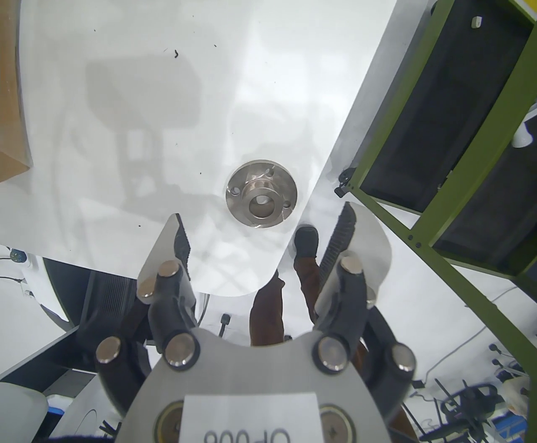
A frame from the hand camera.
Q1. how wide is the round metal flange near (261, 191), more than 3 centimeters? (yes/no)
A1. Yes.

